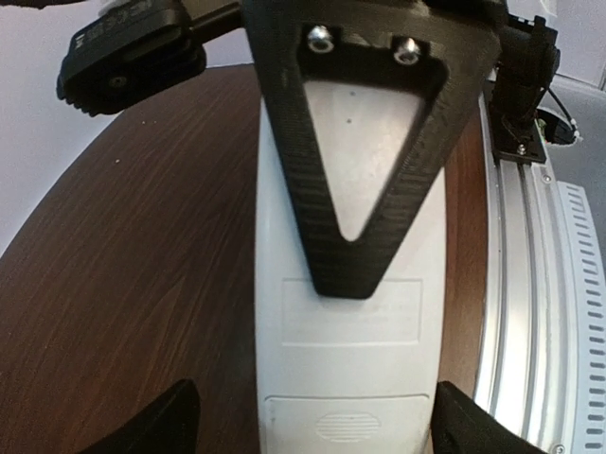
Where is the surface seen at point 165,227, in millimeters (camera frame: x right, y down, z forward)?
(-167, -10, 339)

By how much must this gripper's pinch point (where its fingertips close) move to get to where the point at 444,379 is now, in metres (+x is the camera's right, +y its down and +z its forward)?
(0.095, 0.050, 0.107)

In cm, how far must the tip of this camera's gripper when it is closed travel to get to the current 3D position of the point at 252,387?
14.9

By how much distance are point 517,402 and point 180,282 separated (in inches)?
12.13

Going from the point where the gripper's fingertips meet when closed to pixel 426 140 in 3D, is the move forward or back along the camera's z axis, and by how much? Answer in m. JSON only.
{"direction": "back", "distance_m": 0.023}

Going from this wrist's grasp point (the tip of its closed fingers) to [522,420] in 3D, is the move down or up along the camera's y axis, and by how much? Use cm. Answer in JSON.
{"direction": "down", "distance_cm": 7.9}

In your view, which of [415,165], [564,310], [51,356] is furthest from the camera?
[51,356]

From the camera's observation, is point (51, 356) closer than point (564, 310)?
No

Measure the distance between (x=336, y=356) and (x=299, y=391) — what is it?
1.5 cm

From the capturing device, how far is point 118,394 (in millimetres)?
226

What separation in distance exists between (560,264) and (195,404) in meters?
0.30

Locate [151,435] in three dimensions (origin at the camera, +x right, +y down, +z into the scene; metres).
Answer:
(-0.040, 0.050, 0.063)

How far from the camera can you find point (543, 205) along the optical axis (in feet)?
0.89

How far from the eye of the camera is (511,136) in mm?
327

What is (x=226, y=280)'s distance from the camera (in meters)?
0.28

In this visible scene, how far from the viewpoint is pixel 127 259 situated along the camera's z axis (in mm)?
321

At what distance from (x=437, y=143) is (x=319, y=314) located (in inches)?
2.06

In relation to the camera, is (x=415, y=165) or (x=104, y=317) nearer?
(x=415, y=165)

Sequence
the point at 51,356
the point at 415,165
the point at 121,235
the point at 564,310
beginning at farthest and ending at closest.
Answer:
the point at 121,235 → the point at 51,356 → the point at 564,310 → the point at 415,165

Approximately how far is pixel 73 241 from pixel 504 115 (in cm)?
60.4

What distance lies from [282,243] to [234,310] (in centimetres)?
20.0

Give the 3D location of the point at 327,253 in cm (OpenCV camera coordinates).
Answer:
(0.4, 0.4, 7.6)

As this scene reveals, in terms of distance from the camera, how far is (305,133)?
0.232 feet

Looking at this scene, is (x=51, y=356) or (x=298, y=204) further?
(x=51, y=356)

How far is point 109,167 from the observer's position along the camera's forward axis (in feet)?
1.50

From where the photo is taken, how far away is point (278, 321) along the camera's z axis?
8.2 cm

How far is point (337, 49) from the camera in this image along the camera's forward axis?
0.07m
